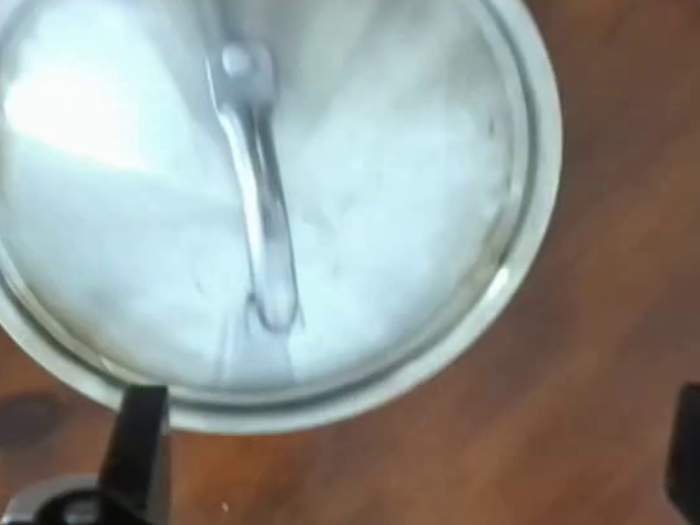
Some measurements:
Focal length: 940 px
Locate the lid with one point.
<247, 152>
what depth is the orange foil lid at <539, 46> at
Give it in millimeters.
no orange foil lid in this image
